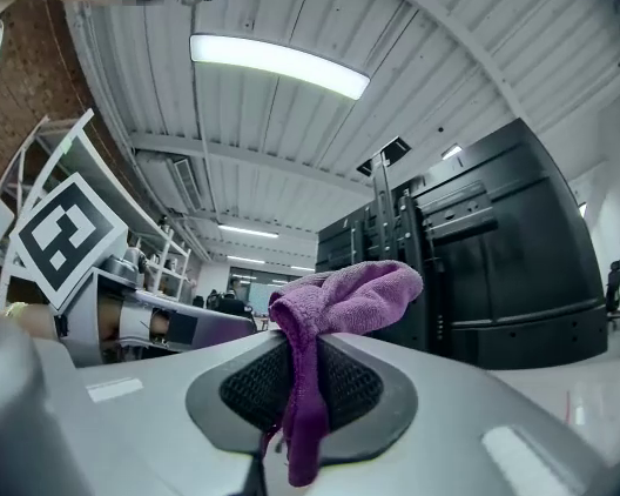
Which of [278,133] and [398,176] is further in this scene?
[398,176]

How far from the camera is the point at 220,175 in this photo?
2427 millimetres

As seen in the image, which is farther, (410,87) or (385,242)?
(410,87)

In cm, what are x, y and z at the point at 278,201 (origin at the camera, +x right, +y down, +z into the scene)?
(-55.2, -82.3, 305.8)

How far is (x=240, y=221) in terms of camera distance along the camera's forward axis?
3.638 metres

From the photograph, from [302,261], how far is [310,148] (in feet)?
9.910

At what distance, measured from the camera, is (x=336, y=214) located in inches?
132.91

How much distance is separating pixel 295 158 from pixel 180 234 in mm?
3189

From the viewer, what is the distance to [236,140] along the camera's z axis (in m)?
1.826

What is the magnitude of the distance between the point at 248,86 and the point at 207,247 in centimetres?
348.9

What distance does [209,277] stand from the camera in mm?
4090

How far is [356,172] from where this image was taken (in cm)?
226.6

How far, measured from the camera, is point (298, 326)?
0.311ft

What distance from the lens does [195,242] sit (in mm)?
3736

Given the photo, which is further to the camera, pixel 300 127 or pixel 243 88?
pixel 300 127

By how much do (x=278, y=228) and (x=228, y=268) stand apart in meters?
1.757

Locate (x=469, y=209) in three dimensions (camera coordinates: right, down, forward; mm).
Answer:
(413, -93, 367)
